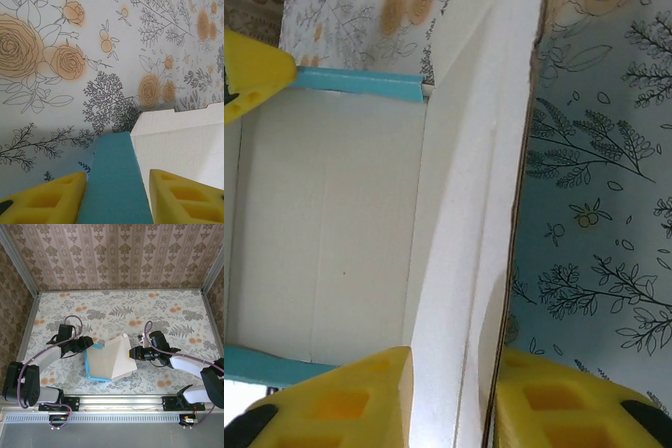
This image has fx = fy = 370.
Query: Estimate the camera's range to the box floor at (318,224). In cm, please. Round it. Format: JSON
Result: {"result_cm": 24}
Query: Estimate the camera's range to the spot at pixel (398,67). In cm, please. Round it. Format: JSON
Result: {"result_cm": 27}
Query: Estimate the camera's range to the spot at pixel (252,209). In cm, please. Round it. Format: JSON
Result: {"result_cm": 25}
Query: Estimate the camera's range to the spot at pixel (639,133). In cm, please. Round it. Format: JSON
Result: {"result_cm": 14}
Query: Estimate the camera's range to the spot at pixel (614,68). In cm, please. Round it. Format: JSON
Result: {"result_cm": 15}
